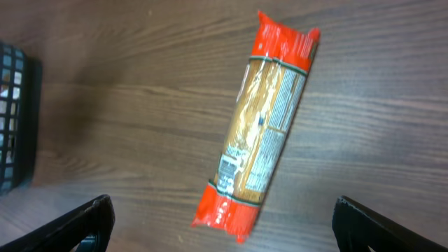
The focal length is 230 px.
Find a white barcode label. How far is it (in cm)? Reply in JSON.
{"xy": [273, 140], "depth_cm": 28.9}
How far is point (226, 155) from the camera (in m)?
0.30
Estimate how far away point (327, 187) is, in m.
0.29
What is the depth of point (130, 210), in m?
0.41
